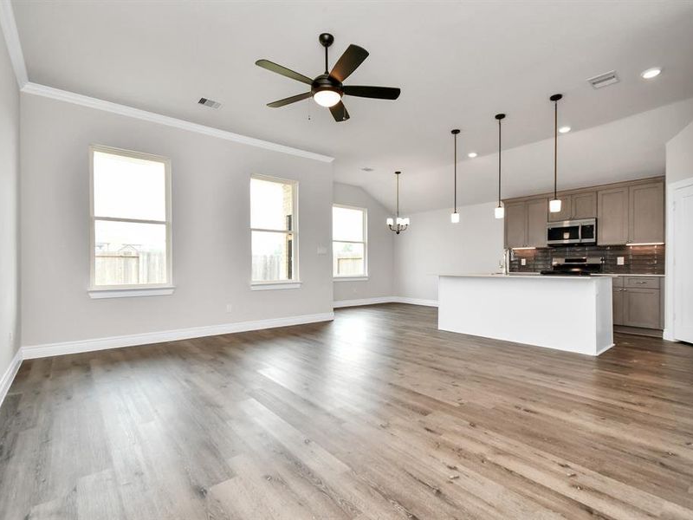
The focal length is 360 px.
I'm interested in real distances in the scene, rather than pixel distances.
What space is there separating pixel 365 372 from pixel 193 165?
3.97 meters

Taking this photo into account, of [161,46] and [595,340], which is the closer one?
[161,46]

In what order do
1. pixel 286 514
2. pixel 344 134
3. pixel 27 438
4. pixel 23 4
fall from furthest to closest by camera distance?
pixel 344 134, pixel 23 4, pixel 27 438, pixel 286 514

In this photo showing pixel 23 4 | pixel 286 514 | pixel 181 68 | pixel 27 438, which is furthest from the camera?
pixel 181 68

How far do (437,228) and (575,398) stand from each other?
272 inches

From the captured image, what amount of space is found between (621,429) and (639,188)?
5.38 m

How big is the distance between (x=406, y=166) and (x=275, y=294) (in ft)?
12.7

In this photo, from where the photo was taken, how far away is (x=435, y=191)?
8.69 metres

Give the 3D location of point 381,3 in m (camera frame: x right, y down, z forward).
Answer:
(0.28, -2.03, 2.85)

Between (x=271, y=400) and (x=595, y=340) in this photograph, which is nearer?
(x=271, y=400)

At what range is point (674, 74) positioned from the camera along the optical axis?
3.77 metres

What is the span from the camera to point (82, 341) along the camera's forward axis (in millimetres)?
4534

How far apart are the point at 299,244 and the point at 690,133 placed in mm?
5961

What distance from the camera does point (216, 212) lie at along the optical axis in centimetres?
561

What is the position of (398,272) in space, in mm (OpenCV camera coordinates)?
(1509, 366, 10390)

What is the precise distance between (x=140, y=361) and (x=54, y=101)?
3247 millimetres

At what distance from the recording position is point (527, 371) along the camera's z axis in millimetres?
3609

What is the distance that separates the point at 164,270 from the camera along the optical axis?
17.0 feet

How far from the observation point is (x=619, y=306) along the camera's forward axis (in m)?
6.02

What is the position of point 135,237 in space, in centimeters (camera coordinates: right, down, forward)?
(-286, -30, 500)

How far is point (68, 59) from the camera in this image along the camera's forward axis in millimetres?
3705

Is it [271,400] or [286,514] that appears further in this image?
[271,400]

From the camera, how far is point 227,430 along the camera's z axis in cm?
241
